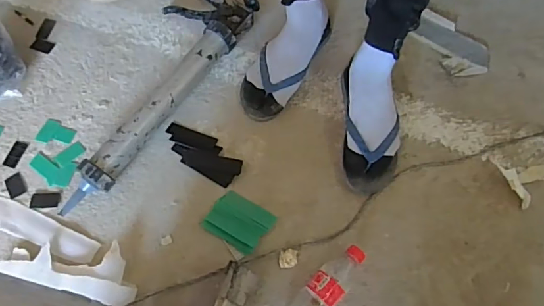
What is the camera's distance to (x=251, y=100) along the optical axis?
0.855 meters

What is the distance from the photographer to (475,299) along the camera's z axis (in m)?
0.713

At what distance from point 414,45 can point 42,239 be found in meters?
0.798

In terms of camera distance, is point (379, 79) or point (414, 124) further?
point (414, 124)

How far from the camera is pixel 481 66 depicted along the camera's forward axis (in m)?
0.891

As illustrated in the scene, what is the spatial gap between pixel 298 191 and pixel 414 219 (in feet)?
0.688

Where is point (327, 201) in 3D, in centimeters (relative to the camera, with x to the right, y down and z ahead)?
(9.9, 8.7, 78.7)

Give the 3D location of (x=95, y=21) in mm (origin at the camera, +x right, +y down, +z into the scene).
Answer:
(-384, -287, 961)

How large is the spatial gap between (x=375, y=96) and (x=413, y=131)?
128 millimetres

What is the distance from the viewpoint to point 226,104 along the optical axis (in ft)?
2.839

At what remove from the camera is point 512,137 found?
2.735ft

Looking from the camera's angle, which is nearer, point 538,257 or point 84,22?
point 538,257

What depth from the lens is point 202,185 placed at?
80.1 cm

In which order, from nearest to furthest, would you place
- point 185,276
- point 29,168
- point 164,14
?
point 185,276
point 29,168
point 164,14

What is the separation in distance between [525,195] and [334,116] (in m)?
0.364

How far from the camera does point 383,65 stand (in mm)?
758

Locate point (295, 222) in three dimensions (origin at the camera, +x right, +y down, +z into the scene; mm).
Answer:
(40, 123, 773)

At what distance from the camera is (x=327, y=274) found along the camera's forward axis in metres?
0.697

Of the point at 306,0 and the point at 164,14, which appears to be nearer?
the point at 306,0

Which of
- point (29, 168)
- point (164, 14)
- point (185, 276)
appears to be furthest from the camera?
point (164, 14)

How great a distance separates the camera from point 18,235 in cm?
77.6

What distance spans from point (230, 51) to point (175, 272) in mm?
455

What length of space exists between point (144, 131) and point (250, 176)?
0.209 metres
